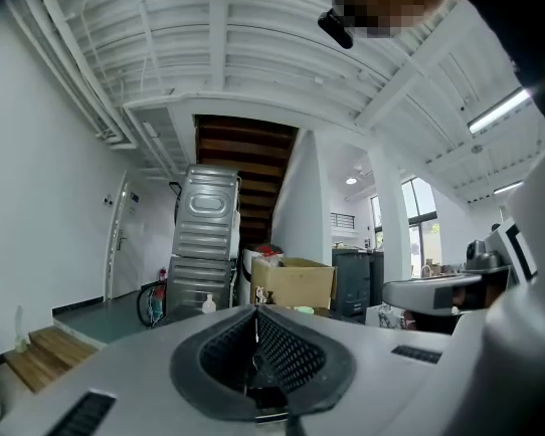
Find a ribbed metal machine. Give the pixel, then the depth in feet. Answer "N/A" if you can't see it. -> x=204, y=234, 3.7 ft
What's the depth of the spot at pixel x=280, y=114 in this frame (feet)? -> 4.8 ft
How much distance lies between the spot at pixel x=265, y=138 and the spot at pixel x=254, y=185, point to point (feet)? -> 2.3 ft
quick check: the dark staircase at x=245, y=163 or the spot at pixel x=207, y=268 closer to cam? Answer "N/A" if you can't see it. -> The spot at pixel x=207, y=268
